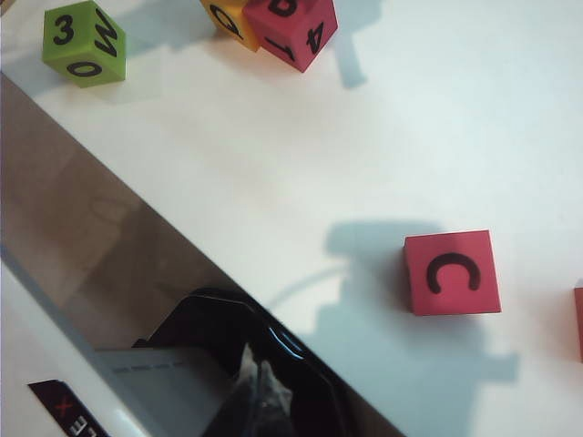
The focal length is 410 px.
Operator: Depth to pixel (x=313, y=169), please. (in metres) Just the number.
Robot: 0.346
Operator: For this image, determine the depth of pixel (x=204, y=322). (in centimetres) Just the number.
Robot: 98.8
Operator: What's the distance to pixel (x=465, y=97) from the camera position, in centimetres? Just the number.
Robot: 33.0
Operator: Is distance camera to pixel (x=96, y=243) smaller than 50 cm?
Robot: No.
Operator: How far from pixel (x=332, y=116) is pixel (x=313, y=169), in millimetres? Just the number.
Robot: 48
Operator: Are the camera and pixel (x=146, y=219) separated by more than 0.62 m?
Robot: Yes.
